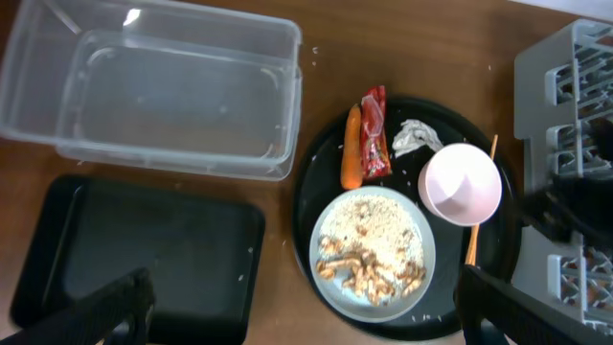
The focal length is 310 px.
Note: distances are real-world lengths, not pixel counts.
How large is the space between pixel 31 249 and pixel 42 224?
0.101ft

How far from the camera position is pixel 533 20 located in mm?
583

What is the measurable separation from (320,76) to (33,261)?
1.508ft

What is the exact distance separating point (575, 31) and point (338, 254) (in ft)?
1.592

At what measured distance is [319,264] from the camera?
437 mm

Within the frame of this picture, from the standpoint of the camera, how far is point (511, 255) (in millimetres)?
478

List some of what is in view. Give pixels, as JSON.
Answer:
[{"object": "clear tub", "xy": [164, 96]}]

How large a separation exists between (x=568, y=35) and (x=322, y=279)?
0.516 meters

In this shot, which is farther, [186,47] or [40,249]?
[186,47]

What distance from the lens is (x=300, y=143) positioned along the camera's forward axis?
1.559ft

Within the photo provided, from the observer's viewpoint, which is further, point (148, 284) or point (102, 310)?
point (148, 284)

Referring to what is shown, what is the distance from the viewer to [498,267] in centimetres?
48.3

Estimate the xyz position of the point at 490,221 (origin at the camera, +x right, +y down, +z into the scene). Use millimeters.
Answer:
(294, 78, 497)

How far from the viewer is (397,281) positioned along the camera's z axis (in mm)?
449

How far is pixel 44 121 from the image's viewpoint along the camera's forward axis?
389 mm

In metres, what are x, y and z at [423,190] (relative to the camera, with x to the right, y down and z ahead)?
(0.169, 0.025, 0.453)

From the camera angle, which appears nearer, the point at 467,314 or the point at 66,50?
the point at 467,314

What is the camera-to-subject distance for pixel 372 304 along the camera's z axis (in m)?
0.438
